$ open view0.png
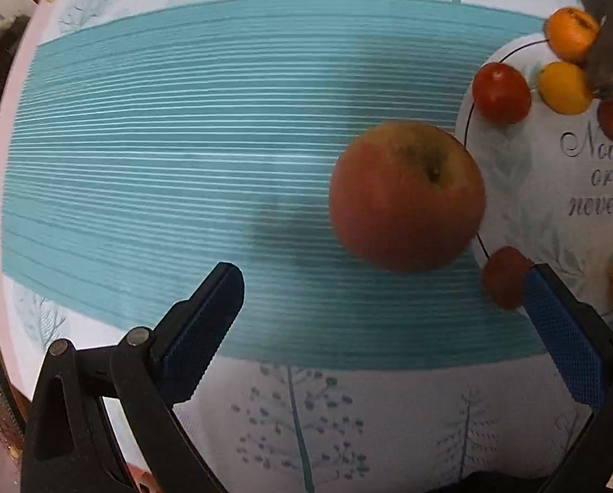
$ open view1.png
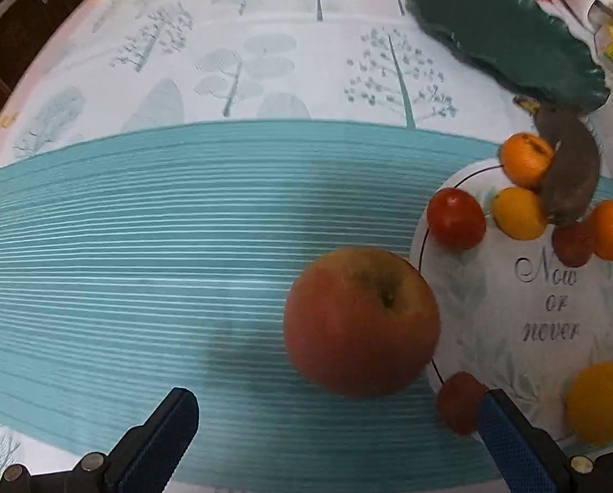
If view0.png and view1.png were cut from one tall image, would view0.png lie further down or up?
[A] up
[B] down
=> [B] down
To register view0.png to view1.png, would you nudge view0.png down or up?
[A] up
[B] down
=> [B] down
